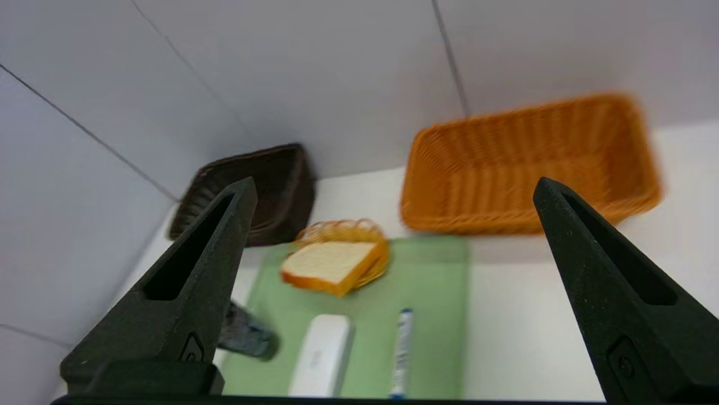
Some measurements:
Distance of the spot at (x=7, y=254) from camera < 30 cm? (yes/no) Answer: no
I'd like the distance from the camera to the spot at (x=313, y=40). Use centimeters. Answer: 50.0
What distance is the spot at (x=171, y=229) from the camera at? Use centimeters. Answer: 71.3
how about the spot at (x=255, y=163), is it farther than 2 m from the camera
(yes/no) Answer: no
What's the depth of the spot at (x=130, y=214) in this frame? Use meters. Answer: 0.891
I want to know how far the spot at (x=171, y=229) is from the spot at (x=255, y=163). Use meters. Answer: 0.208
